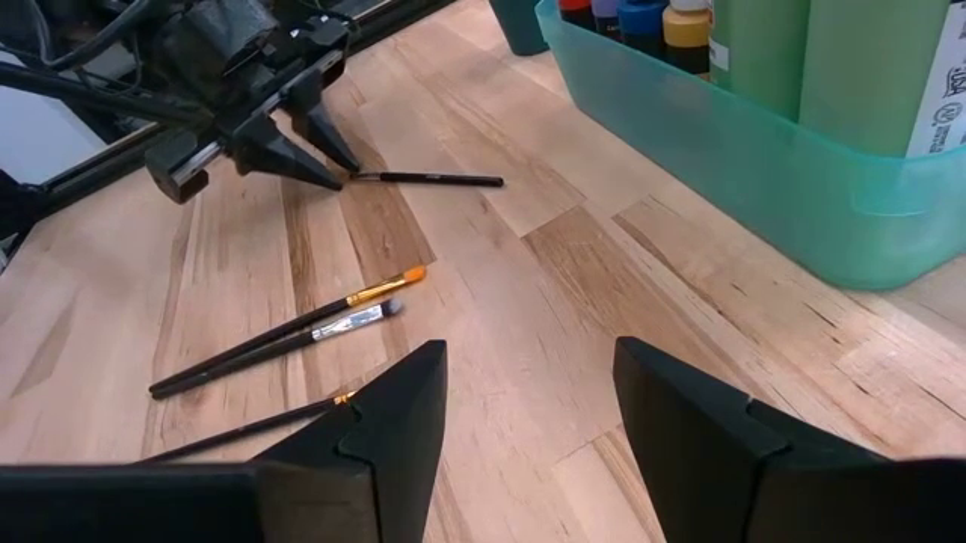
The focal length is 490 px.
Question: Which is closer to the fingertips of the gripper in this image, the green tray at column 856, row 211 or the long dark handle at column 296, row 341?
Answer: The green tray

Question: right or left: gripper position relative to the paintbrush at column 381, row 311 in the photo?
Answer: Right

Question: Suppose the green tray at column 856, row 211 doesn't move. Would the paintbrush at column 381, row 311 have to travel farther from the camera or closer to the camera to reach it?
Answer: Closer

